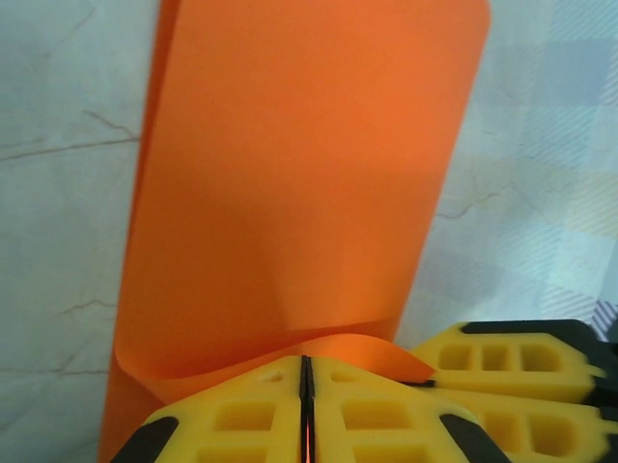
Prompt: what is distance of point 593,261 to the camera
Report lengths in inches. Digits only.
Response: 15.3

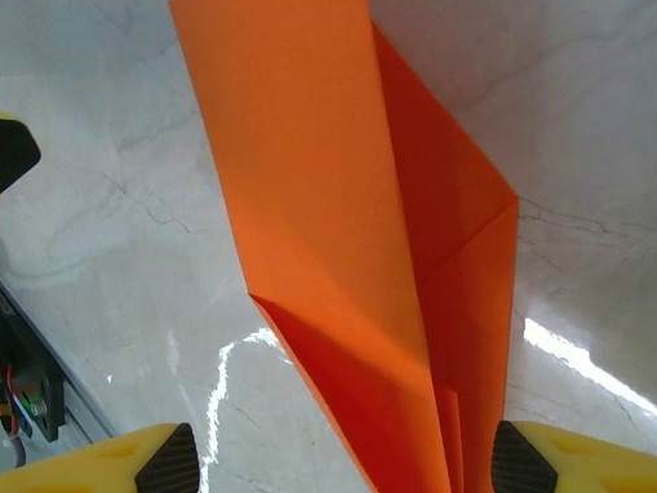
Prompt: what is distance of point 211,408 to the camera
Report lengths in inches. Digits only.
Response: 8.6

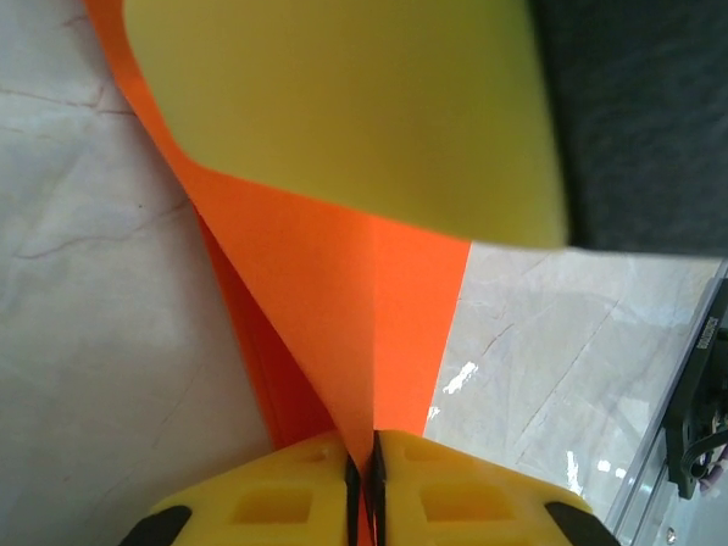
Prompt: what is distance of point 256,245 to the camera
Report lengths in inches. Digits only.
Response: 3.1

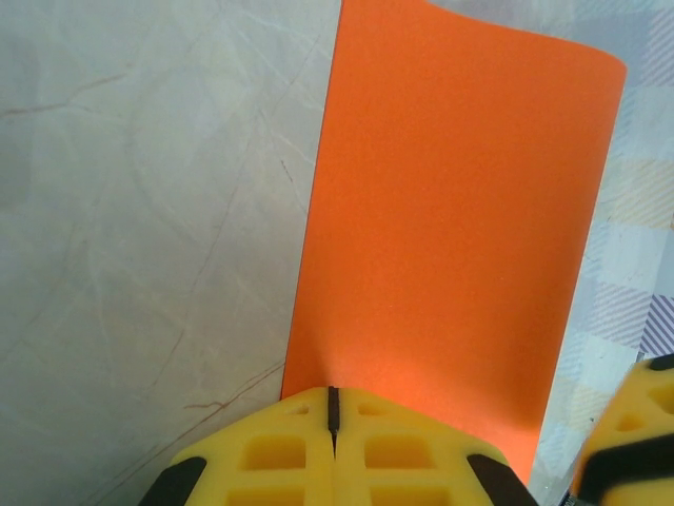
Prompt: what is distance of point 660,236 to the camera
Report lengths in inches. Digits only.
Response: 17.4

